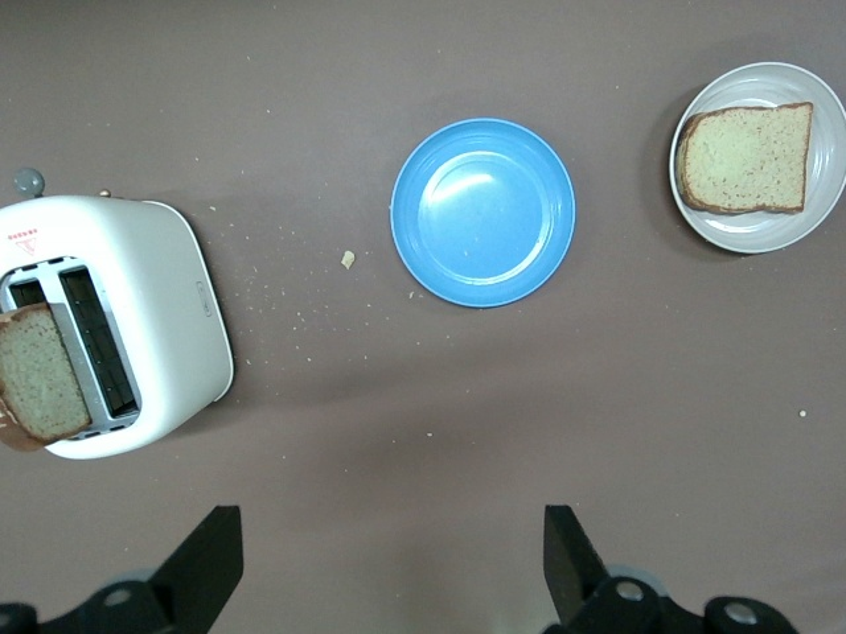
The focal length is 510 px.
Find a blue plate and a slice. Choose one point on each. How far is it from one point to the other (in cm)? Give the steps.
Blue plate: pixel (483, 205), depth: about 56.1 cm
Slice: pixel (742, 164), depth: about 54.7 cm
Difference across the image: about 28.1 cm
Depth difference = 56.1 - 54.7 = 1.4 cm
Total distance = sqrt(difference across the image^2 + depth difference^2) = sqrt(28.1^2 + 1.4^2) = 28.1 cm
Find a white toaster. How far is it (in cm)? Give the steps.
Position in the image: (115, 264)
Opposite edges: (72, 196), (154, 440)
Size in the image = sqrt((154 - 72)^2 + (440 - 196)^2) = 257 px
Physical size: about 21.1 cm
Depth = focal length * physical size / size in the image = 510 * 21.1 / 257 = 41.9 cm
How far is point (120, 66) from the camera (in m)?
0.54
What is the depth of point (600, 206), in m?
0.57
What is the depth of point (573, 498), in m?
0.63
